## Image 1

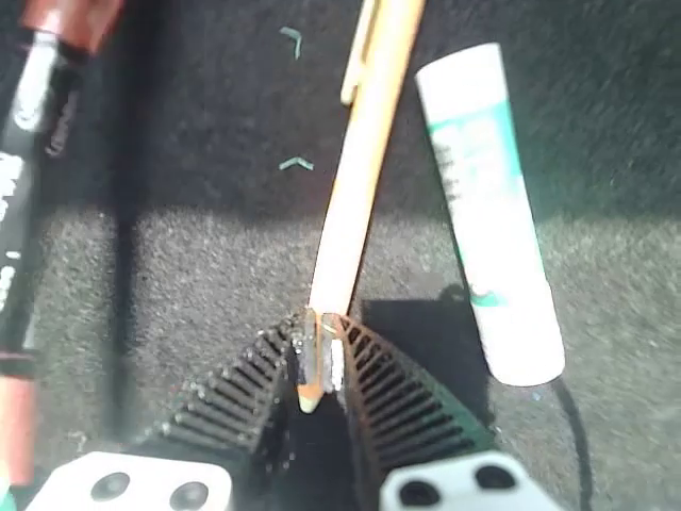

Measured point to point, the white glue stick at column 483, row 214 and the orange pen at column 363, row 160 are 37 mm apart.
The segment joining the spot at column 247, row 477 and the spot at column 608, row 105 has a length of 130 mm.
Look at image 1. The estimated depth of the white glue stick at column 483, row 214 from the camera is 134 mm.
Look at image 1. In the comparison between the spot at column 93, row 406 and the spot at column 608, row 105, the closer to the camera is the spot at column 608, row 105.
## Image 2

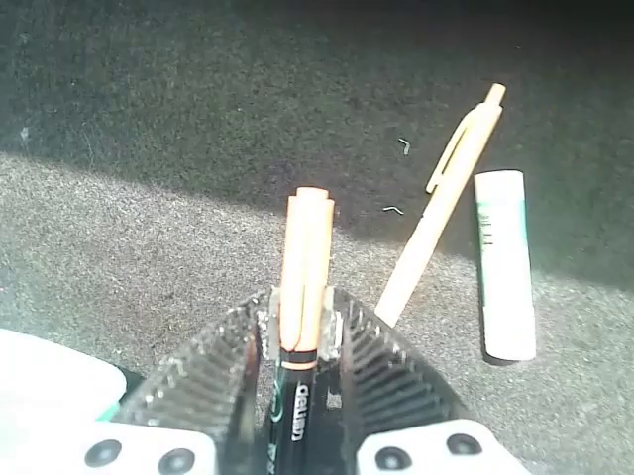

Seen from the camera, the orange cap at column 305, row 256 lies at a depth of 137 mm.
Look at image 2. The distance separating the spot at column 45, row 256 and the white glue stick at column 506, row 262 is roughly 232 mm.
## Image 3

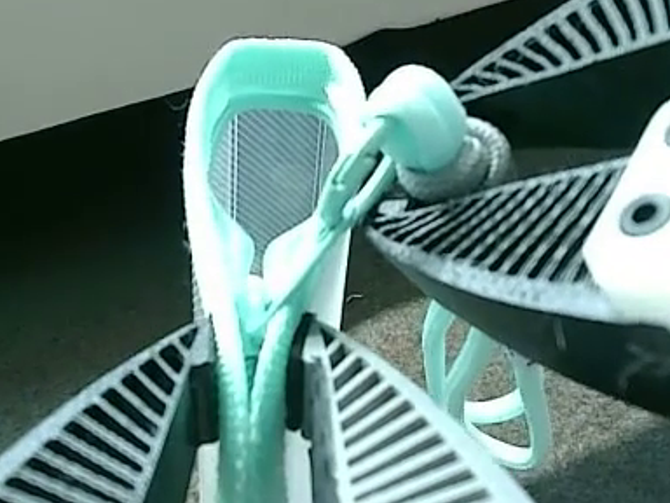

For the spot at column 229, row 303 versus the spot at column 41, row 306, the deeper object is the spot at column 41, row 306.
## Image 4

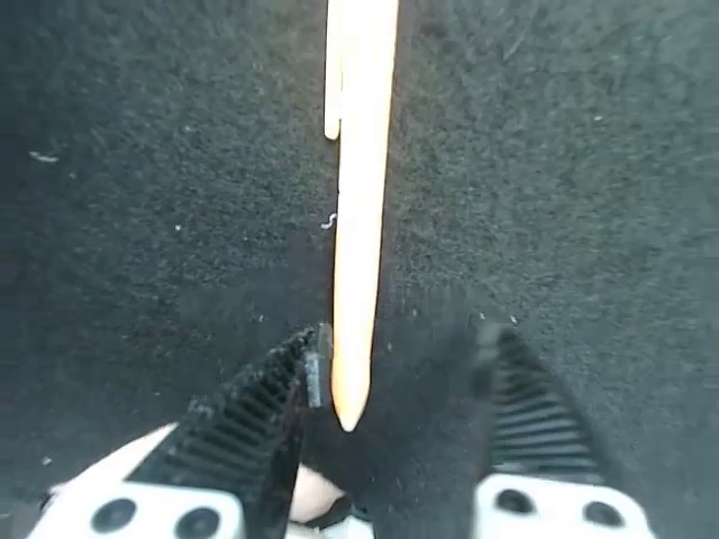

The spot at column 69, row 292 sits 151 mm from the camera.
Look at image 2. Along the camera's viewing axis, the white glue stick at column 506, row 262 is 212 mm out.
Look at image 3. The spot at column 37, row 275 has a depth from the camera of 381 mm.
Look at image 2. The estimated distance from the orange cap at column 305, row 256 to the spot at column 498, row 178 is 119 mm.
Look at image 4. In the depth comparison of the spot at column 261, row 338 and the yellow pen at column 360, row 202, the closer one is the yellow pen at column 360, row 202.
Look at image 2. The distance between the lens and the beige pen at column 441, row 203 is 216 mm.
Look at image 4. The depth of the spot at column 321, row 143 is 130 mm.
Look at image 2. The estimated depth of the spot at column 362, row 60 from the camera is 226 mm.
